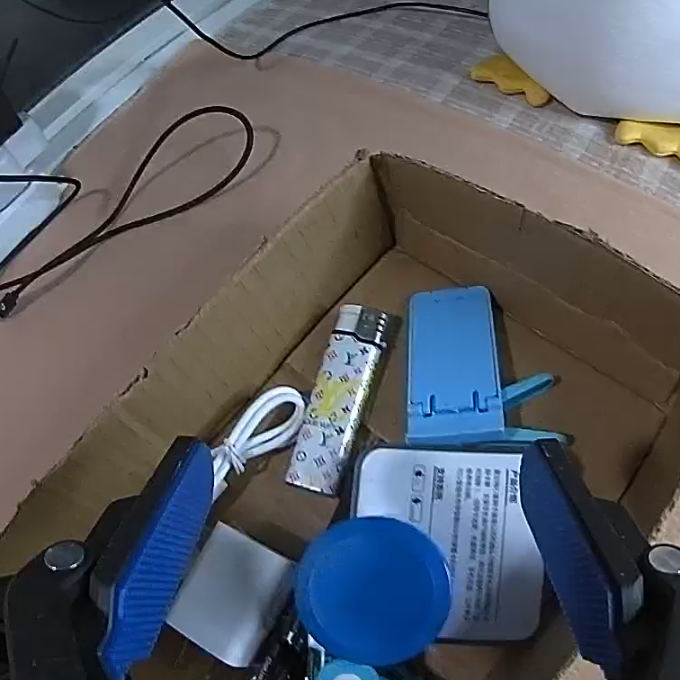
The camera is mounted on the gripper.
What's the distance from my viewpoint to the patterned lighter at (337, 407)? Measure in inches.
8.8

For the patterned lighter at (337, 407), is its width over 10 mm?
yes

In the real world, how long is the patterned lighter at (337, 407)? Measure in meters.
0.083

